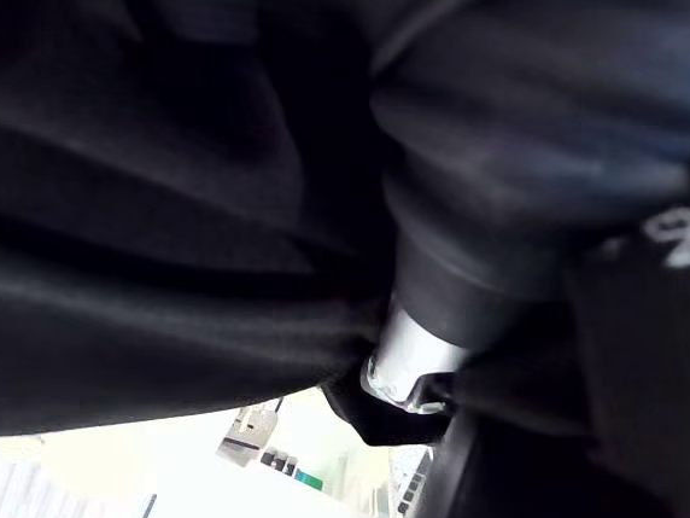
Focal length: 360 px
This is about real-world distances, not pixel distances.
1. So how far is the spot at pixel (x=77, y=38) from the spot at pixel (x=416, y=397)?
approximately 13.4 centimeters
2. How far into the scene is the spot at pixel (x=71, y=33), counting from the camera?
approximately 10.0 centimeters
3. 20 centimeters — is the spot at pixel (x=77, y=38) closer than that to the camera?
yes
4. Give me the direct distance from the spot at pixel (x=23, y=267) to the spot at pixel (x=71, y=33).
approximately 6.3 centimeters
